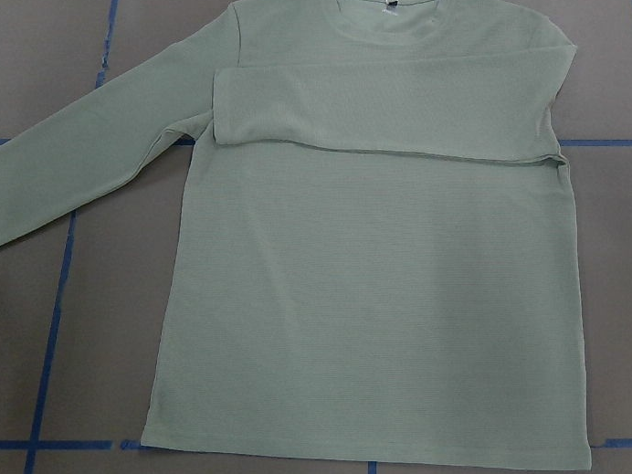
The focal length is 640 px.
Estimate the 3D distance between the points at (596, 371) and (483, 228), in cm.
22.8
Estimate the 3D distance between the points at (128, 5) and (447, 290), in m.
0.650
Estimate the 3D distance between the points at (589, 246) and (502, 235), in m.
0.116
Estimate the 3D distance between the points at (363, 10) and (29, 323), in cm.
63.5
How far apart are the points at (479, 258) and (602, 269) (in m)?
0.161
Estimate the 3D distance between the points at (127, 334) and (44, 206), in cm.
21.7
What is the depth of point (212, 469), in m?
0.745
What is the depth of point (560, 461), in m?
0.747
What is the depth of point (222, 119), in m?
0.897
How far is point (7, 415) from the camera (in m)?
0.765
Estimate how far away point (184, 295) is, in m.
0.816
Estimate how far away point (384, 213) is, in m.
0.859
